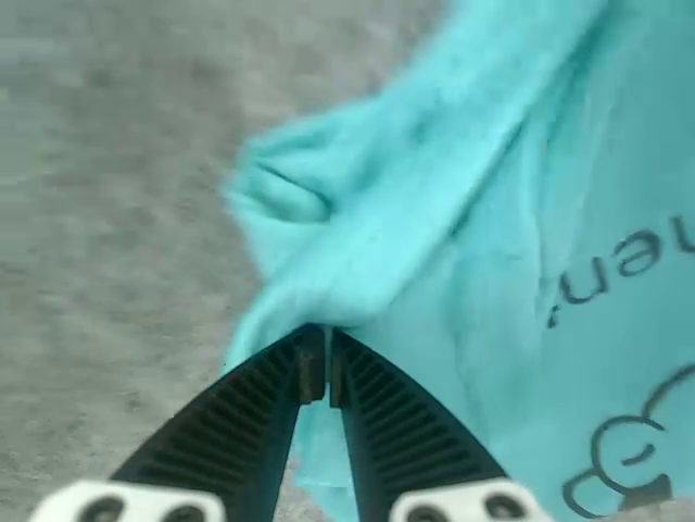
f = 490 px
Distance of pixel [569, 204] relative to pixel [100, 335]? (Unit: inches) Answer: 5.7 in
What is the depth separation between pixel [577, 22] and pixel [100, 335], the farther of the two? (Unit: inches) Answer: 1.8 in
dist pixel [299, 196] to pixel [386, 238]? (Unit: inches) Answer: 1.0 in
Find the depth of pixel [34, 232]. (Unit: inches) Answer: 5.5 in
what depth is pixel [319, 208] at
(Unit: inches) Answer: 5.1 in
Depth to pixel [299, 196], please. (Unit: inches) Answer: 5.0 in
depth from camera for pixel [386, 238]
(Unit: inches) Answer: 5.0 in
Say the depth of pixel [569, 204]. (Unit: inches) Answer: 4.9 in
